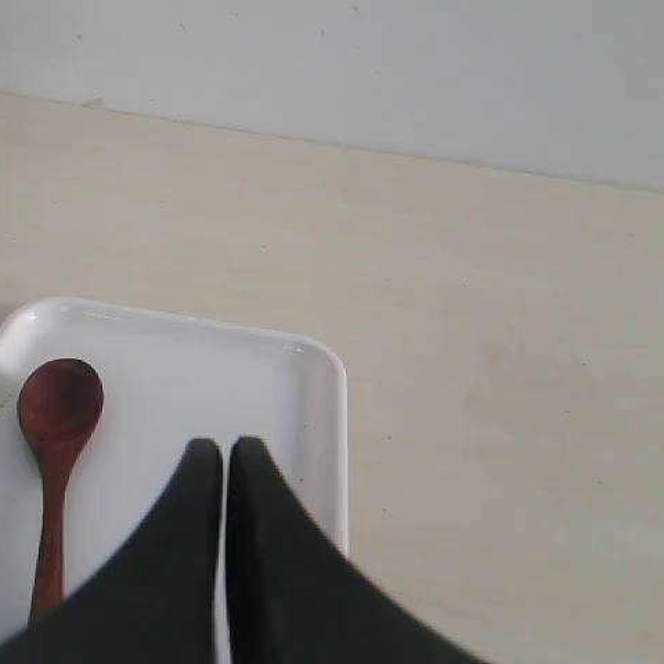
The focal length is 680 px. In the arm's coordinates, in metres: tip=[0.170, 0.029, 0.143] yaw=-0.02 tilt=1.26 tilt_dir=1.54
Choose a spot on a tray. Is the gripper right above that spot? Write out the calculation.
Tray: at (266, 381)
Where the gripper would land: below the picture
Offset right in the picture ≈ 0.030 m
Offset up in the picture ≈ 0.203 m
Picture right, in the arm's axes = (cos(yaw), sin(yaw)) = (cos(-0.02), sin(-0.02)) = (1.000, -0.020)
Picture up, in the arm's axes = (-sin(yaw), cos(yaw)) = (0.020, 1.000)
Move = offset right · picture right + offset up · picture up = 0.030 · (1.000, -0.020) + 0.203 · (0.020, 1.000) = (0.034, 0.202) m
Goal = tip + move = (0.170, 0.029) + (0.034, 0.202) = (0.204, 0.231) m
Length of the move = √(0.034² + 0.202²) = 0.205 m
Lined up (within 0.02 m)? 0.205 ≥ 0.02, so no
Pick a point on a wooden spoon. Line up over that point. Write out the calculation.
Wooden spoon: at (54, 457)
Where the gripper would land: below the picture
Offset right in the picture ≈ -0.073 m
Offset up in the picture ≈ 0.131 m
Picture right, in the arm's axes = (cos(yaw), sin(yaw)) = (cos(-0.02), sin(-0.02)) = (1.000, -0.020)
Picture up, in the arm's axes = (-sin(yaw), cos(yaw)) = (0.020, 1.000)
Move = offset right · picture right + offset up · picture up = -0.073 · (1.000, -0.020) + 0.131 · (0.020, 1.000) = (-0.070, 0.132) m
Goal = tip + move = (0.170, 0.029) + (-0.070, 0.132) = (0.100, 0.161) m
Length of the move = √((-0.070)² + 0.132²) = 0.149 m
Lined up before moving (within 0.02 m)? 0.149 ≥ 0.02, so no
